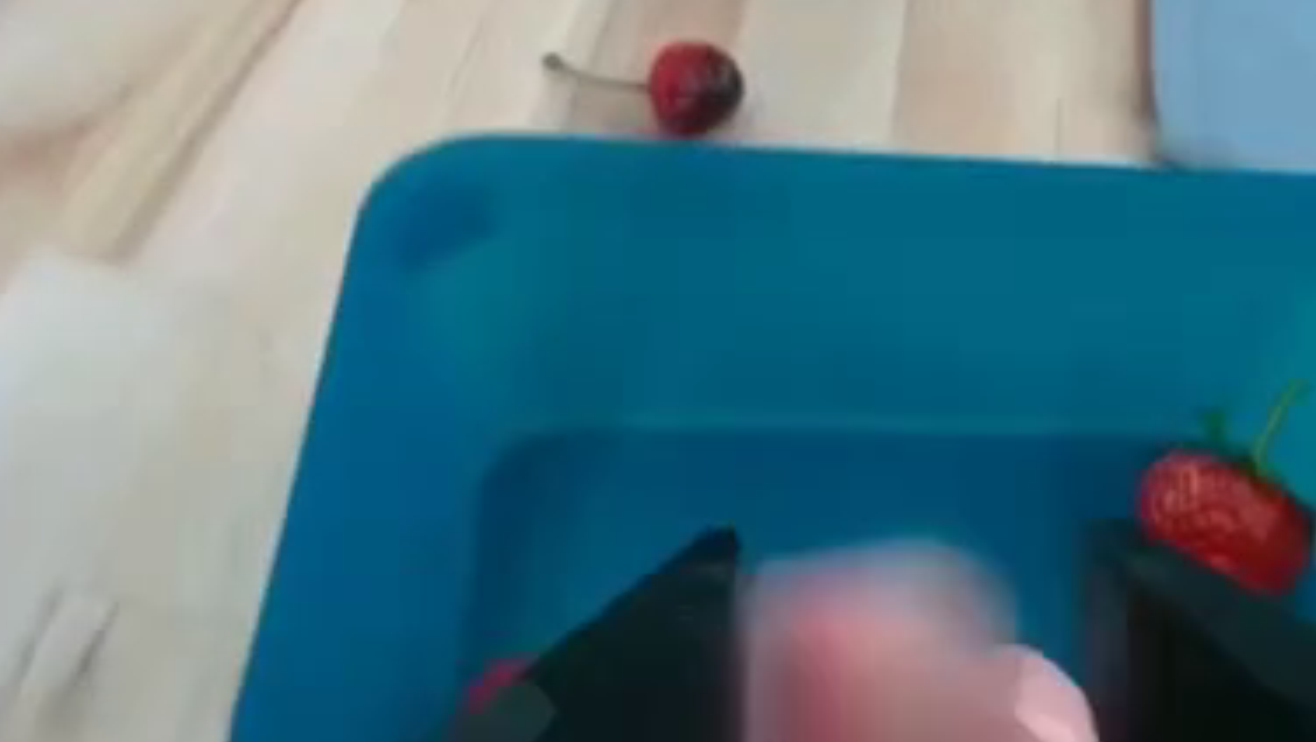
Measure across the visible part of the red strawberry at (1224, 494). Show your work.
Actual size ≈ 2.5 cm
Edges: (1137, 504), (1283, 489)
Size in pixels = √((1283 − 1137)² + (504 − 489)²) = 147 px
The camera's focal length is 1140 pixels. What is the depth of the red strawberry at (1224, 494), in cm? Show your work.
Depth = focal length × actual size ÷ size in pixels = 1140 × 2.5 ÷ 147 = 19.4 cm
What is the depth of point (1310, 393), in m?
0.224
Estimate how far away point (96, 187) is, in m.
0.251
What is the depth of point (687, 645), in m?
0.078
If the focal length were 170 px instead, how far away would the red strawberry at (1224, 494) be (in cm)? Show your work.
Depth = focal length × actual size ÷ size in pixels = 170 × 2.5 ÷ 147 = 2.9 cm
